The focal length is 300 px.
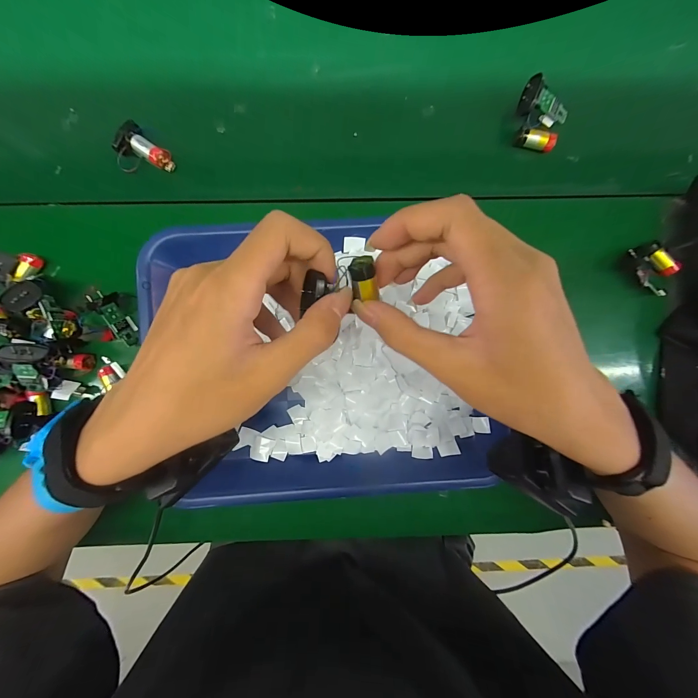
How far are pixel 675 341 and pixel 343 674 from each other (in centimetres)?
42.4

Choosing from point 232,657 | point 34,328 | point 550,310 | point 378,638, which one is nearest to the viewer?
point 550,310

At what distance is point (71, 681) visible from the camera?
18.9cm

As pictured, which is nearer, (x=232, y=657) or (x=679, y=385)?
(x=232, y=657)

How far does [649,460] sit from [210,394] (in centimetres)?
22.8

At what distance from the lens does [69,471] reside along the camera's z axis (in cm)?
15.5

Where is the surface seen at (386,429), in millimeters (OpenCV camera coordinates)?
(37, 80, 298)

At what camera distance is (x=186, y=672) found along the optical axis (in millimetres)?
194

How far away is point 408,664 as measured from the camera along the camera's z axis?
21.0cm

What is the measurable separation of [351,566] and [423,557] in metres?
0.077

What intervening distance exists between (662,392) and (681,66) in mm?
346

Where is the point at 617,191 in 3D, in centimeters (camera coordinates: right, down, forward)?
(28.3, -16.6, 31.7)

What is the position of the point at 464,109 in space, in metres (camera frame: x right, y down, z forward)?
(0.120, -0.250, 0.314)

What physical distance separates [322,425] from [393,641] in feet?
0.563

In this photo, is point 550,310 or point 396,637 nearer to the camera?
point 550,310

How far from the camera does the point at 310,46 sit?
312mm

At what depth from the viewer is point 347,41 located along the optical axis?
0.315m

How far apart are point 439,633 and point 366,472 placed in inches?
5.05

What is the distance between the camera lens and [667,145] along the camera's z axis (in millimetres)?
319

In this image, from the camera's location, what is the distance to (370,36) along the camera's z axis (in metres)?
0.315

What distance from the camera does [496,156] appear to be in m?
0.323

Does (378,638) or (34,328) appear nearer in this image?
(378,638)

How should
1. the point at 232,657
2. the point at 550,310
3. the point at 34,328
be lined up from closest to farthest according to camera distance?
the point at 550,310 → the point at 232,657 → the point at 34,328
